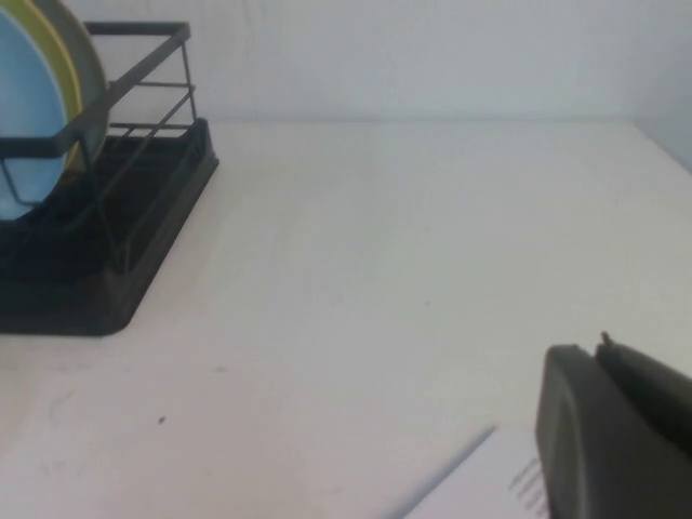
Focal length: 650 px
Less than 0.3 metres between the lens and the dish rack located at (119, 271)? No.
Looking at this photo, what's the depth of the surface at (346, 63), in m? The picture puts the surface at (346, 63) at a depth of 0.733 metres.
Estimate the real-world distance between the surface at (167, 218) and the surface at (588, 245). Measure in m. A string stretched from the surface at (167, 218) to the surface at (588, 245) would measure 0.322 metres.
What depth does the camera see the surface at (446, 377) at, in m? From the look of it, the surface at (446, 377) is 0.370 metres from the camera.
